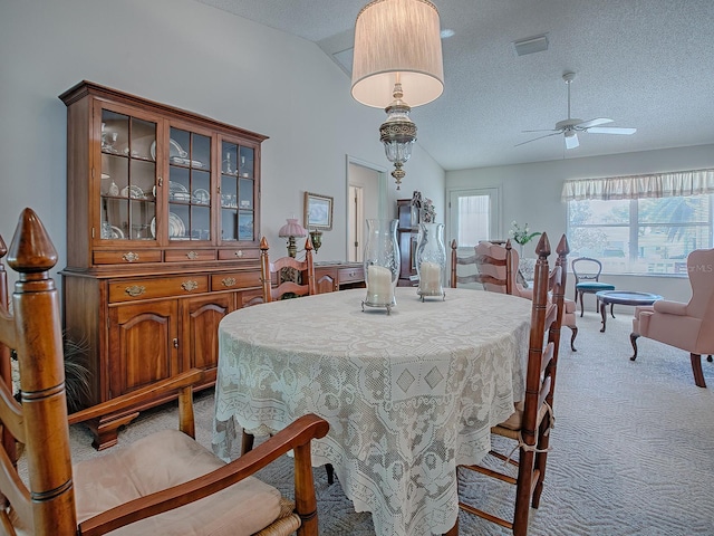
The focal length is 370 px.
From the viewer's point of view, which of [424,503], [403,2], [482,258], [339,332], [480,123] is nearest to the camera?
[424,503]

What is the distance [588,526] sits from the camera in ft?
4.51

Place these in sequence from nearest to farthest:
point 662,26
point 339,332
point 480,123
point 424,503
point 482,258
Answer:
point 424,503, point 339,332, point 482,258, point 662,26, point 480,123

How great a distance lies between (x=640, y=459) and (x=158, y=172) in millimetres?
3079

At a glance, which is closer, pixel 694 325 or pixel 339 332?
pixel 339 332

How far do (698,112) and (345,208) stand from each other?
4.50 meters

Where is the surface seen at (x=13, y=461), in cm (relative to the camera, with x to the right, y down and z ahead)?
(-71, 40, 77)

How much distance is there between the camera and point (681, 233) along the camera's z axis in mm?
5645

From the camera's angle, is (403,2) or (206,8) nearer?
(403,2)

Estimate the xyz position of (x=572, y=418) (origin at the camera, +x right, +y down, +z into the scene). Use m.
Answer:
(1.31, 0.91, 2.25)

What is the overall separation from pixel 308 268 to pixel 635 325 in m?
3.10

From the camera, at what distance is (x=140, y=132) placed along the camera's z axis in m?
2.25

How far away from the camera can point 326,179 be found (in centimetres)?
412

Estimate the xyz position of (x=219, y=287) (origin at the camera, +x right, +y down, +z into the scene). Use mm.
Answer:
(-950, 135, 2566)

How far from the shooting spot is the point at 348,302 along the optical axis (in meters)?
1.63

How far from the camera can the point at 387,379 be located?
83 centimetres

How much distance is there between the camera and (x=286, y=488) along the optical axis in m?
1.61

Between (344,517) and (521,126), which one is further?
(521,126)

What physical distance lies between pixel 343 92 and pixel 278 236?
2.04 meters

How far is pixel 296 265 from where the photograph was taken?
2.02m

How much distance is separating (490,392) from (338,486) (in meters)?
1.02

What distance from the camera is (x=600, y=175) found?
612 cm

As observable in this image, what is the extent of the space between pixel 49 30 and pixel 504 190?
6485 mm
